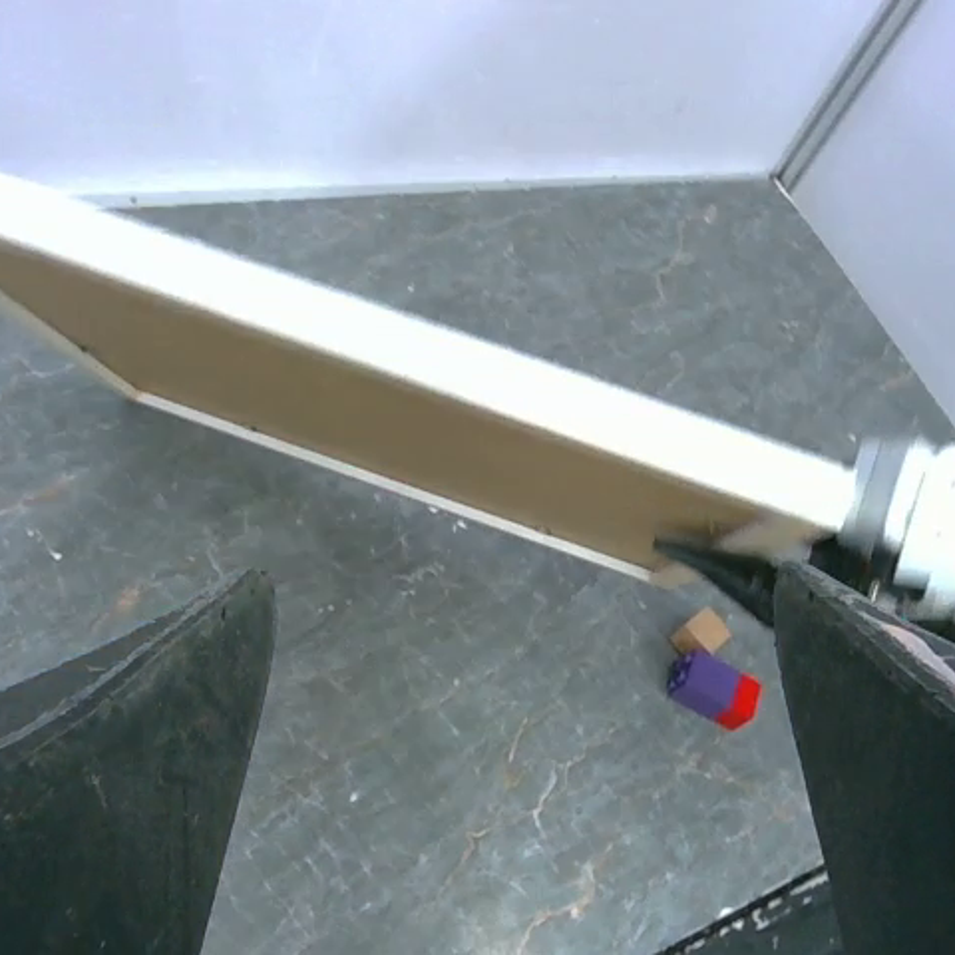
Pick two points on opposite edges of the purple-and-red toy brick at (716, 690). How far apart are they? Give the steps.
Physical size ~ 6.9 cm
Opposite edges: (672, 667), (755, 710)
Size in the image = sqrt((755 - 672)**2 + (710 - 667)**2) = 93 px
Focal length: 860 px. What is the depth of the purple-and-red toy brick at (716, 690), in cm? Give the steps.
Depth = focal length * physical size / size in the image = 860 * 6.9 / 93 = 63.8 cm
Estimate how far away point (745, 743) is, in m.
0.656
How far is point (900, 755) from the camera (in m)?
0.098
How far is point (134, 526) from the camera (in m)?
0.599
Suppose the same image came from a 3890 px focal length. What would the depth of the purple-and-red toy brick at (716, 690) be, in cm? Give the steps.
Depth = focal length * physical size / size in the image = 3890 * 6.9 / 93 = 288.6 cm
